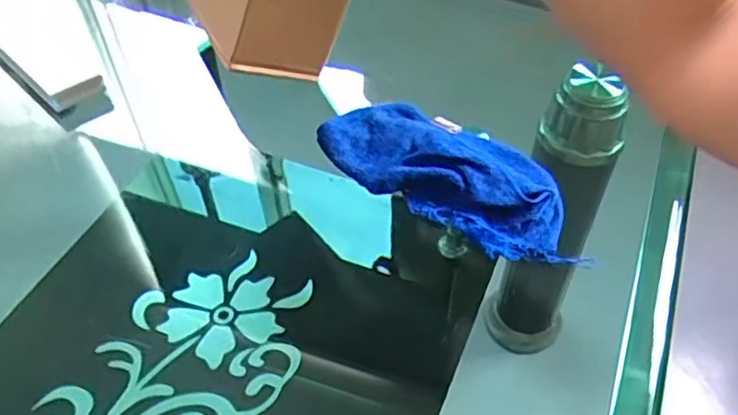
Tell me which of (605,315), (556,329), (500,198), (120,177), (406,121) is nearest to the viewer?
(500,198)

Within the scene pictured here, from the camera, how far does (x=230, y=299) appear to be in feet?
2.069

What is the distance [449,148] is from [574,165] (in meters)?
0.197

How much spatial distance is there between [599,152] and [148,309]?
1.504 ft

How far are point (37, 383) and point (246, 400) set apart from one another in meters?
0.811

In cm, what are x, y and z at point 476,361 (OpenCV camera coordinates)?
(15.6, 22.4, 91.2)

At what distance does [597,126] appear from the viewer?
1.990ft

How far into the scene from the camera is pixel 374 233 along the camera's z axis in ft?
3.427

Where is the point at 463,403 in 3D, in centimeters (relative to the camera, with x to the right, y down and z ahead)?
(12.9, 26.8, 85.1)

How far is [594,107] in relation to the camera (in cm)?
59.8

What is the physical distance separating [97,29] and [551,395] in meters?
2.231

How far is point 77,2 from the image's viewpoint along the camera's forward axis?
2384mm

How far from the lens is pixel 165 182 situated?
268.5cm

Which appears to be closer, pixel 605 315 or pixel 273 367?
pixel 273 367

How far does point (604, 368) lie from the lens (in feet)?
2.506

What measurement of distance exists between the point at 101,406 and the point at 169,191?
87.70 inches

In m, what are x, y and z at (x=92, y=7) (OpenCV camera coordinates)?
(-0.943, -0.683, 2.428)

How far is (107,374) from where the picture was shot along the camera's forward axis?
1.929 feet

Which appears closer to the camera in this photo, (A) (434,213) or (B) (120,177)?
(A) (434,213)

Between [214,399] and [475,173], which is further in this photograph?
[214,399]

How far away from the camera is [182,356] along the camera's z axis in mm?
593

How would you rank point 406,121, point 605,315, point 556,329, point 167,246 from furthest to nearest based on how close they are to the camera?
point 167,246 > point 556,329 > point 605,315 > point 406,121

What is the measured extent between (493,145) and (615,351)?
1.240ft
